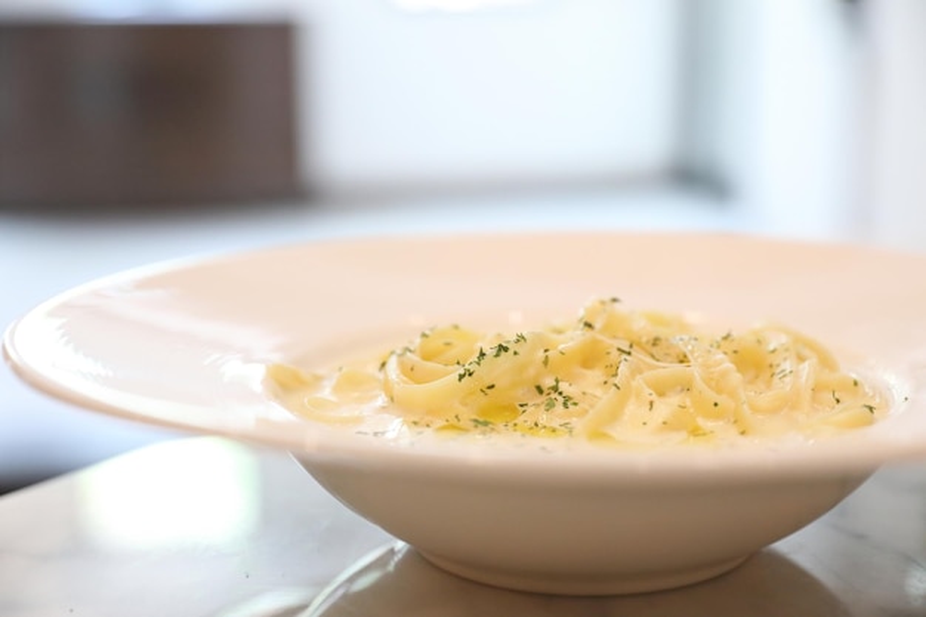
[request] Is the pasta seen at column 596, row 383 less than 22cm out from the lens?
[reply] no
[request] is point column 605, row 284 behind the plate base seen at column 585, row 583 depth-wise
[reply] yes
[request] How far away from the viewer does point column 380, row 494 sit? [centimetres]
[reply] 44.9
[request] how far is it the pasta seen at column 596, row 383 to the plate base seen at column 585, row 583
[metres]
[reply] 0.072
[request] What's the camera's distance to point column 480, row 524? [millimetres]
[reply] 443
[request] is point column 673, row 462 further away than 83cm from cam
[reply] no
